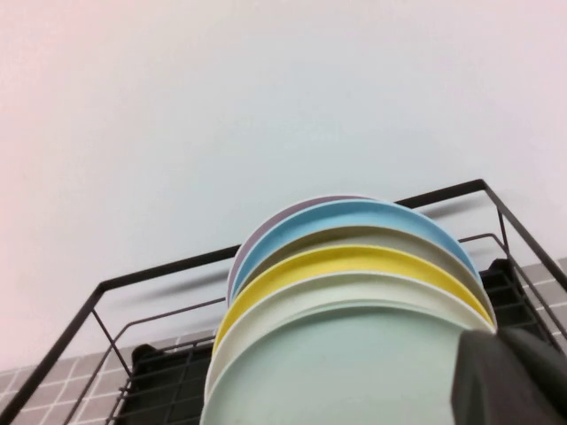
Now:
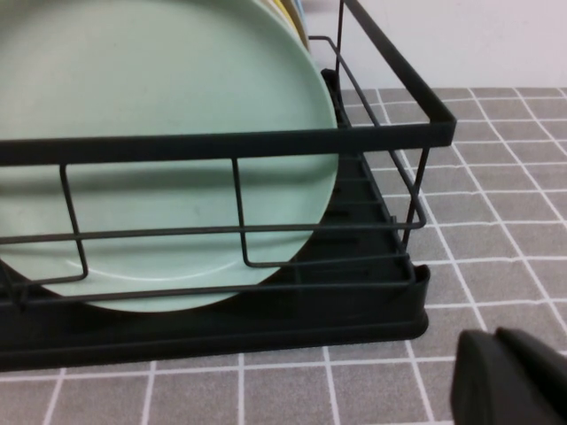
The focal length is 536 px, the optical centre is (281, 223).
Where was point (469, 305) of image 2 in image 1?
out of view
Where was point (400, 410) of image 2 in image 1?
out of view
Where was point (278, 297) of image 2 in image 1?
out of view
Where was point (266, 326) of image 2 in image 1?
out of view
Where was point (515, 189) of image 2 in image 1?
out of view
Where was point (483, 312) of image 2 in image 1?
out of view
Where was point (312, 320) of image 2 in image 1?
out of view
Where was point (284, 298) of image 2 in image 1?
out of view
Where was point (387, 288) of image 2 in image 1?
out of view
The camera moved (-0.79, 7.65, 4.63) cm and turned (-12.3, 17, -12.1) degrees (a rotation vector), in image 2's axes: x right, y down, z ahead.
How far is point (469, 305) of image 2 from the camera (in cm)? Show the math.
In image 1: out of view, so can't triangulate
Depth by eye ≈ 34.7 cm
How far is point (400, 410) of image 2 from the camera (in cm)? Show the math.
In image 1: out of view, so can't triangulate
Depth by eye ≈ 28.7 cm
